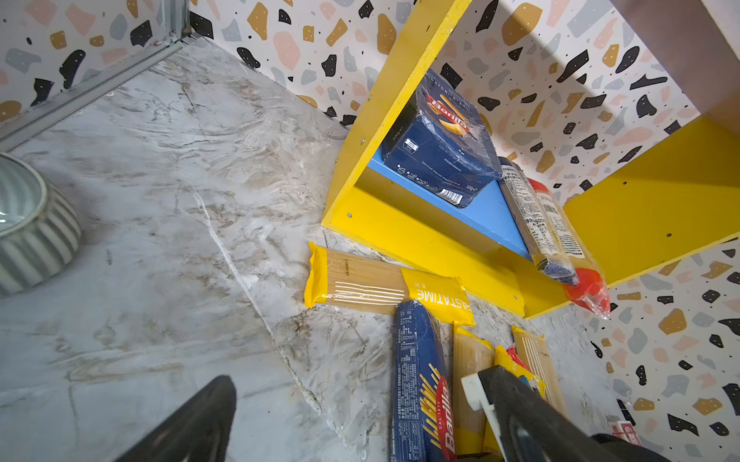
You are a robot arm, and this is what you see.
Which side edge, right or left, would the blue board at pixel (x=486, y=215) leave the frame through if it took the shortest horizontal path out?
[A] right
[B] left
A
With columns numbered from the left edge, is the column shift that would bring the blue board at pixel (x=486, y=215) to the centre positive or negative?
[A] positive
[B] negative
B
